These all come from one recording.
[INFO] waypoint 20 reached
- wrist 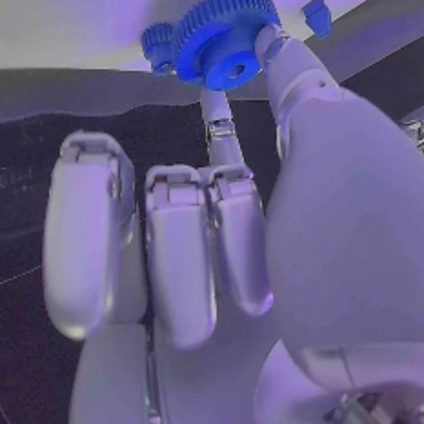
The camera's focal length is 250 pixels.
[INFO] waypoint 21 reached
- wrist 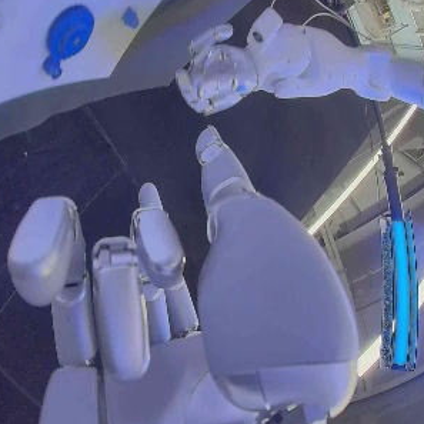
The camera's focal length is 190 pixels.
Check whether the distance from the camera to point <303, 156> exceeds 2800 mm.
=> nope
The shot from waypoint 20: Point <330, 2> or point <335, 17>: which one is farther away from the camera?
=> Point <335, 17> is deeper.
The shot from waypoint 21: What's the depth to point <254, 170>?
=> Approximately 1084 mm.
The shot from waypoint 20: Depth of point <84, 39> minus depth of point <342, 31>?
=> Estimated -106 mm.
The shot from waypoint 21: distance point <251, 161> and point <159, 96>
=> It's about 566 mm.
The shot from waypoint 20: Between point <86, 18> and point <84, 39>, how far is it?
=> 15 mm or so.
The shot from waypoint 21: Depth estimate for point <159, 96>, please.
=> 841 mm.
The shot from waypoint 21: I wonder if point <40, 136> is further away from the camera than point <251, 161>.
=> nope
